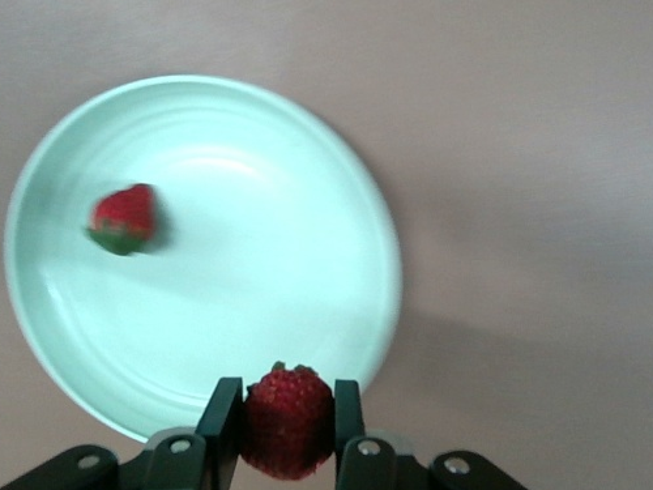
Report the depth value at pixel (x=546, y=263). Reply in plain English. The distance between the lens and pixel (x=546, y=263) is 10.4in.
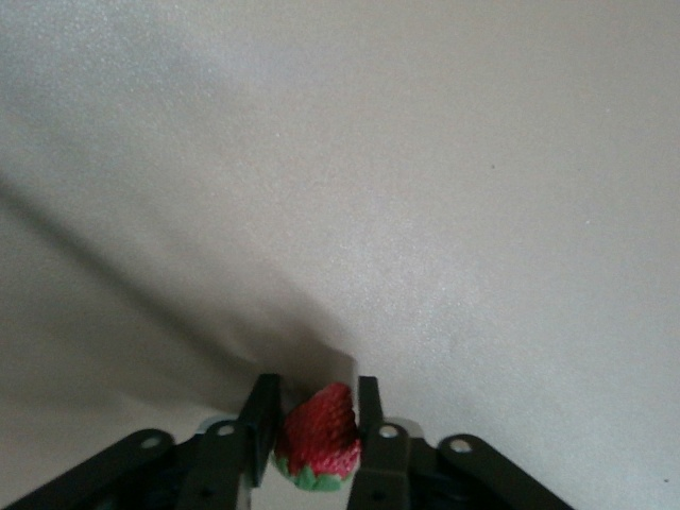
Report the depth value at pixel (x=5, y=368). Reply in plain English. The distance between the lens and pixel (x=5, y=368) is 5.1in.
